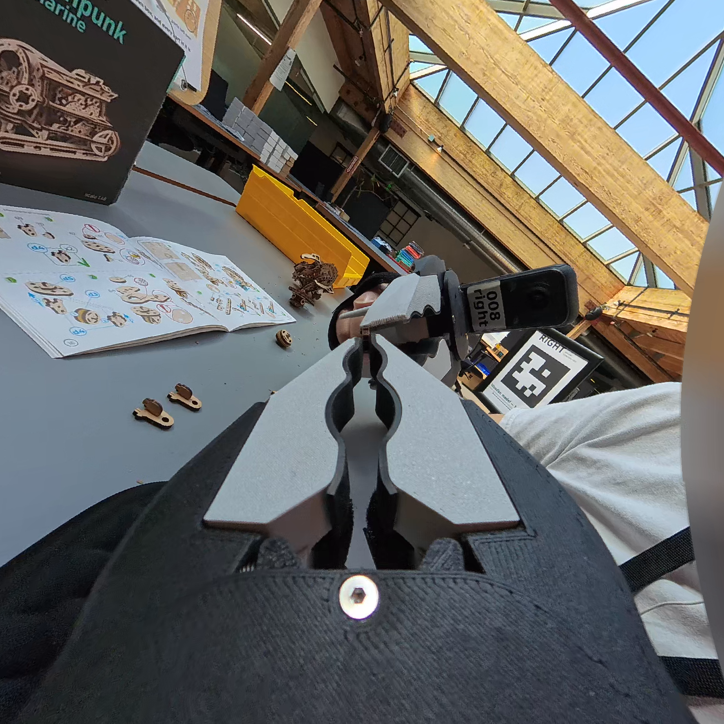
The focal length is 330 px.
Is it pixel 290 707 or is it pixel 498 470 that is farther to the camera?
pixel 498 470

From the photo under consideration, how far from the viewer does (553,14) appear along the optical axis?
483.9 centimetres

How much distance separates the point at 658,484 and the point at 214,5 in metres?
0.80

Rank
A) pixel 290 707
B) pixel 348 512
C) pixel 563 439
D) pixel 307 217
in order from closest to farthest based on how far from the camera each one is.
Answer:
pixel 290 707 < pixel 348 512 < pixel 563 439 < pixel 307 217

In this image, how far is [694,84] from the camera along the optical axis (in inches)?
194.12

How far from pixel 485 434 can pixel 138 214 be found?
0.48 metres

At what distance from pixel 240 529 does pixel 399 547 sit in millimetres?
195

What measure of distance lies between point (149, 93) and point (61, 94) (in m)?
0.08

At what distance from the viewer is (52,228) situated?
10.14 inches

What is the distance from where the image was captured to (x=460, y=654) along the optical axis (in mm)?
43

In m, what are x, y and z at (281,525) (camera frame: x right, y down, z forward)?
(-0.016, 0.032, 0.064)

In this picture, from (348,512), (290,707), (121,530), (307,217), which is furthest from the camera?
(307,217)

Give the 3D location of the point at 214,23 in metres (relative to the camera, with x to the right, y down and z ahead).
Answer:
(-0.219, -0.505, 0.509)

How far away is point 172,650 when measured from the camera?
45 millimetres

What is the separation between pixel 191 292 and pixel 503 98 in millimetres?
4949

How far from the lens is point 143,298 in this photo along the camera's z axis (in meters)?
0.27

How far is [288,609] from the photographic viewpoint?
4.9 centimetres

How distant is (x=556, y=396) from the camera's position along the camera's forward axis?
35.12 inches

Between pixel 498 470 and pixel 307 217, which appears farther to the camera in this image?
pixel 307 217

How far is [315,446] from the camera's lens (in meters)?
0.08

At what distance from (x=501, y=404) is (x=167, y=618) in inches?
42.63

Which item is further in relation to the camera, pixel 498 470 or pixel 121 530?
pixel 121 530

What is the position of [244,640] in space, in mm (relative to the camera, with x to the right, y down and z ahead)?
(-16, 39, 45)
